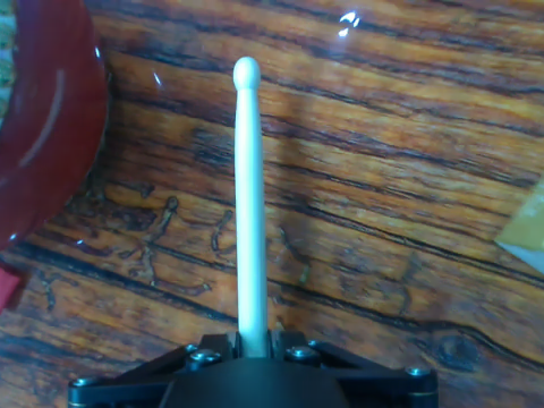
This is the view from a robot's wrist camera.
camera to the spot at pixel (418, 88) distance pls
The camera is 11.2 inches from the spot at pixel (418, 88).
What is the Euclidean distance between the spot at pixel (418, 88) and the spot at pixel (270, 26)?
Approximately 3.6 inches.
Could you tell me how far apart the spot at pixel (543, 163) and the spot at pixel (128, 289) really are?
approx 9.5 inches
